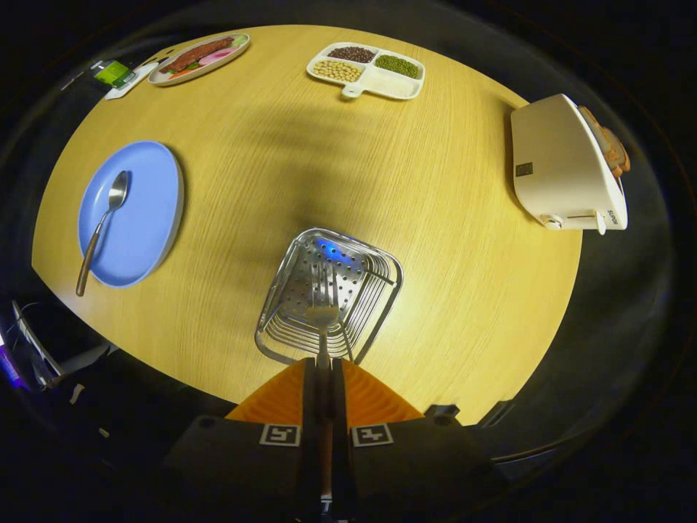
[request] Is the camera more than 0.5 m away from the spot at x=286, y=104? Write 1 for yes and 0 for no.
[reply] 0
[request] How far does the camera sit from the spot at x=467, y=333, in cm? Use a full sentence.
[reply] Looking through the camera, the spot at x=467, y=333 is about 26.4 cm away.
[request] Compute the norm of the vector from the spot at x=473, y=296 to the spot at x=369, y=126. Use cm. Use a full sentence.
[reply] As the crow flies, the spot at x=473, y=296 to the spot at x=369, y=126 is 26.4 cm.
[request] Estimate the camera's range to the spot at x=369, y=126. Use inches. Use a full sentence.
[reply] In this image, the depth of the spot at x=369, y=126 is roughly 9.5 in.
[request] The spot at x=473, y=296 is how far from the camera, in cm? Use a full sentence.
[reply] Along the camera's viewing axis, the spot at x=473, y=296 is 26.2 cm out.
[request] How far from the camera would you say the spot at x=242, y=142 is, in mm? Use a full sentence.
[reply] Looking through the camera, the spot at x=242, y=142 is about 230 mm away.
